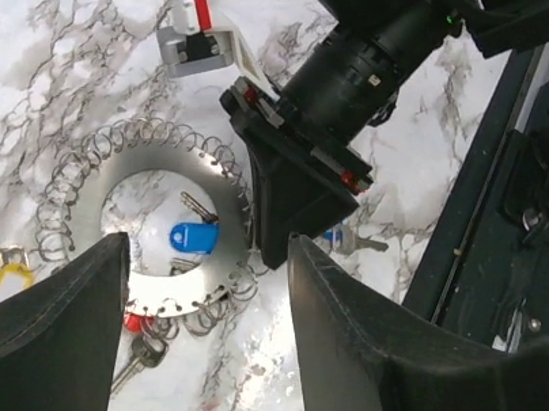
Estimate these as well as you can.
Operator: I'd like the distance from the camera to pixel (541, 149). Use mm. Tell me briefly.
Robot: About 546 millimetres from the camera.
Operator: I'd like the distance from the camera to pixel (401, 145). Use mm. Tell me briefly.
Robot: About 506 millimetres from the camera.
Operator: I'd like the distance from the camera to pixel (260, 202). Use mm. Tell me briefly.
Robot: About 367 millimetres from the camera.
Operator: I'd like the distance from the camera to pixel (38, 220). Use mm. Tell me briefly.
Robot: About 357 millimetres from the camera.
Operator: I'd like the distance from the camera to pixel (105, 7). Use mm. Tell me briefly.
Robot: About 442 millimetres from the camera.
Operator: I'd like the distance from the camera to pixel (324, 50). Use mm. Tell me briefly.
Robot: About 315 millimetres from the camera.
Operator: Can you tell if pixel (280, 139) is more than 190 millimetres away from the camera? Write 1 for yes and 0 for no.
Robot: 1
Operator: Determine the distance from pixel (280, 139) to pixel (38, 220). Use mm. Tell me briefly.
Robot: Roughly 181 millimetres in a straight line.
